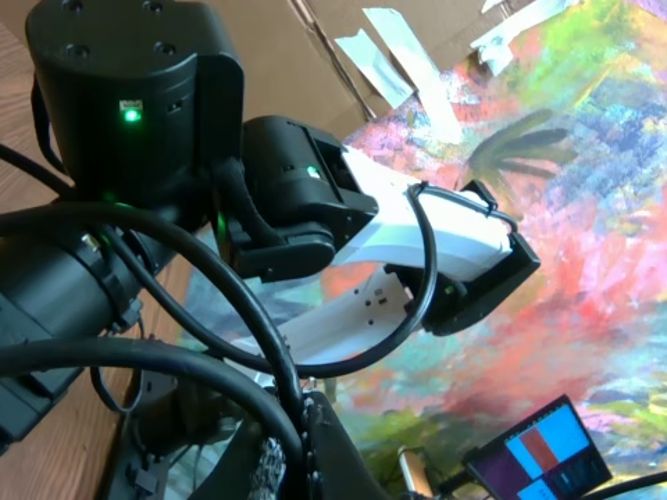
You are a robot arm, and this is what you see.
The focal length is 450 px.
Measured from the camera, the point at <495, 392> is 1445 mm away.
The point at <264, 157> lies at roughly 227 mm from the camera.
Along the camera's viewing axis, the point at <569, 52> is 922 mm out.
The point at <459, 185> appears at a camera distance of 1050 mm.
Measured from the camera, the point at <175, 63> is 145 mm away.
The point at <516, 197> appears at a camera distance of 1088 mm.
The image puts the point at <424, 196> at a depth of 320 mm.
